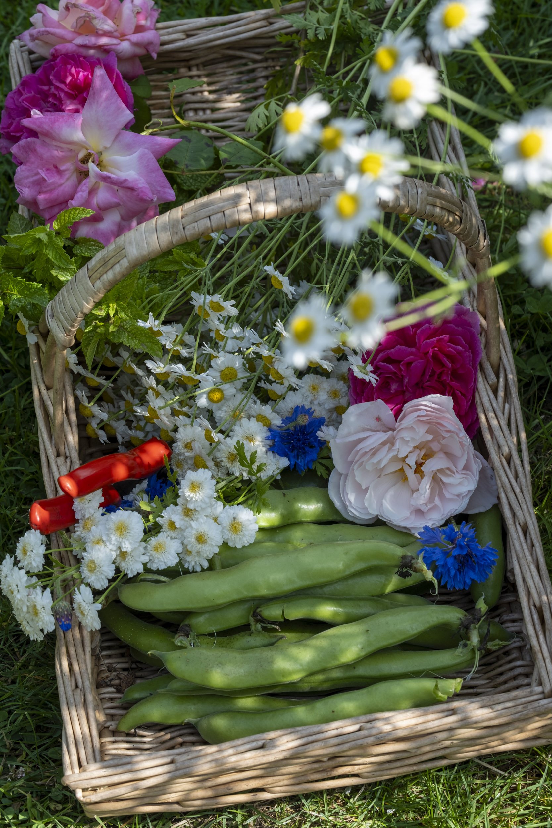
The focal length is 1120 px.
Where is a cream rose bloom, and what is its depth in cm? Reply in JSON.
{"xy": [408, 465], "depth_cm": 62.1}
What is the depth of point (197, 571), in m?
0.605
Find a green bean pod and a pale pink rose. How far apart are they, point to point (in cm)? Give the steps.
Green bean pod: at (306, 650), depth ≈ 57.7 cm
Pale pink rose: at (92, 166), depth ≈ 61.4 cm
Difference across the image ≈ 28.4 cm
Depth difference = 61.4 − 57.7 = 3.7 cm
Straight-line distance = √(difference across the image² + depth difference²) = √(28.4² + 3.7²) = 28.6 cm
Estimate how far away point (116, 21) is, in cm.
68.3
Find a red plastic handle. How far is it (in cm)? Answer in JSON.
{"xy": [116, 469], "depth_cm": 60.0}
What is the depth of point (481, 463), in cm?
63.6
